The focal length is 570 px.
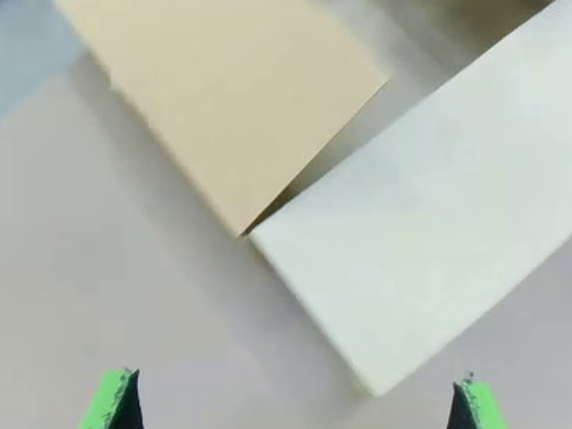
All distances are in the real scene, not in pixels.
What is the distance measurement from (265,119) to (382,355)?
0.148m

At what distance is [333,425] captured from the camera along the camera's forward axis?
0.401 metres

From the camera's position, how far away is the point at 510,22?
46.1 cm

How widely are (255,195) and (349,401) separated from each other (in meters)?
0.177

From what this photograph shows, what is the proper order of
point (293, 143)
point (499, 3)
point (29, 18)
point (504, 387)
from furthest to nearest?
point (29, 18) > point (499, 3) > point (504, 387) > point (293, 143)

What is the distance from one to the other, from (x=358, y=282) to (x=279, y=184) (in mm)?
71

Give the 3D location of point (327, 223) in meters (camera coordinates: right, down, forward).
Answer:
(0.024, 0.005, 0.331)

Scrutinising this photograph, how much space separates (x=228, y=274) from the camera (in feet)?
1.430

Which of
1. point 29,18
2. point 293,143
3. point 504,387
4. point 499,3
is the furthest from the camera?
point 29,18

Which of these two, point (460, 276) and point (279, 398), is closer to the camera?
point (460, 276)

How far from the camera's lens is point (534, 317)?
409mm

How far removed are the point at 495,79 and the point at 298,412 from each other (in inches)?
10.60

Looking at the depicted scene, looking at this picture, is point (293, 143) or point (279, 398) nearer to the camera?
point (293, 143)

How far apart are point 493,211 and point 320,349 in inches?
6.55

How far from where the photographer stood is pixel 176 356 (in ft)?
1.388

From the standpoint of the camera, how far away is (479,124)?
13.40 inches

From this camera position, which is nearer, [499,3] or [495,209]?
[495,209]

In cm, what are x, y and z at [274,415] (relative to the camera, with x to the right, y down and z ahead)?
(-0.7, 14.8, 40.6)

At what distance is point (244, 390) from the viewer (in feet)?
1.356

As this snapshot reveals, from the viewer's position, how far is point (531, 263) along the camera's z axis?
0.317 metres

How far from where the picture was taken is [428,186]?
33.3cm

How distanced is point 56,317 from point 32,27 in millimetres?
1299

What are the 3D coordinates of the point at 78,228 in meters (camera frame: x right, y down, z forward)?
(-0.171, 0.011, 0.456)
